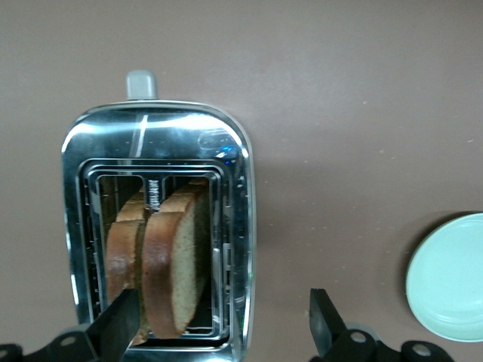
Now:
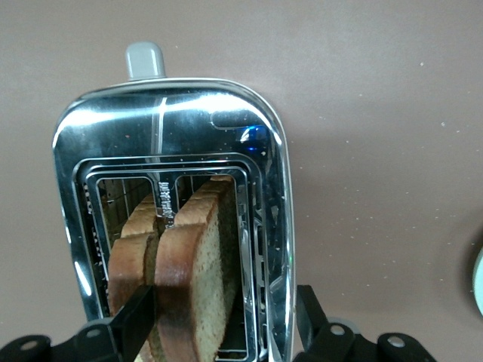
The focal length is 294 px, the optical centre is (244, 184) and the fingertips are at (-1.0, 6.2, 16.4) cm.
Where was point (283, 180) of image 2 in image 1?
[247, 183]
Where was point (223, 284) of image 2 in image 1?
[195, 269]
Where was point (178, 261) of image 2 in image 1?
[161, 236]
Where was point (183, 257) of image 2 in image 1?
[165, 233]
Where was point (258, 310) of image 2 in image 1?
[224, 291]
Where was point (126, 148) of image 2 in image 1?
[125, 151]
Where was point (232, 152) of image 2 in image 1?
[209, 159]
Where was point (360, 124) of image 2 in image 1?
[316, 148]
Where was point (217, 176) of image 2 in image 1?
[196, 179]
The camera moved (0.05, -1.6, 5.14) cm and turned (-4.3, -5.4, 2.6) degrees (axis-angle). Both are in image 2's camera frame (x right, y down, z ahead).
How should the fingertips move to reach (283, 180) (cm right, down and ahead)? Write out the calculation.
In image 1: (247, 183)
Lens distortion: small
With the camera's turn undone = (247, 183) rotated by (4.3, 5.4, -2.6) degrees = (274, 160)
Parallax in y = 160 − 180 = -20 px
Pixels from centre = 160 − 184 = -24 px
Depth = (focal length × move down − pixels from centre × move ahead) ÷ parallax = (294 × (-1.6) − (-24) × 5.14) ÷ (-20) = (-470.4 − (-123.36)) ÷ (-20) = -347.04 ÷ (-20) = 17.4 cm
Right of the camera = (x − centre x) × depth ÷ focal length = (283 − 244) × 17.4 ÷ 294 = 2.3 cm
Down from the camera = (y − centre y) × depth ÷ focal length = (180 − 184) × 17.4 ÷ 294 = -0.2 cm
Offset = (right, down, depth) − fingertips = (2.3, -0.2, 17.4) − (-1.0, 6.2, 16.4) = (3.3, -6.4, 1.0) cm
Between the fingers? no
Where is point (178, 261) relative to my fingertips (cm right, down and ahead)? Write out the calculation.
In image 1: (161, 236)
Lens distortion: small
With the camera's turn undone = (161, 236) rotated by (4.3, 5.4, -2.6) degrees = (193, 216)
Parallax in y = 216 − 261 = -45 px
Pixels from centre = 216 − 184 = 32 px
Depth = (focal length × move down − pixels from centre × move ahead) ÷ parallax = (294 × (-1.6) − 32 × 5.14) ÷ (-45) = (-470.4 − 164.48) ÷ (-45) = -634.88 ÷ (-45) = 14.1 cm
Right of the camera = (x − centre x) × depth ÷ focal length = (178 − 244) × 14.1 ÷ 294 = -3.2 cm
Down from the camera = (y − centre y) × depth ÷ focal length = (261 − 184) × 14.1 ÷ 294 = 3.7 cm
Offset = (right, down, depth) − fingertips = (-3.2, 3.7, 14.1) − (-1.0, 6.2, 16.4) = (-2.2, -2.5, -2.3) cm
Between the fingers? no
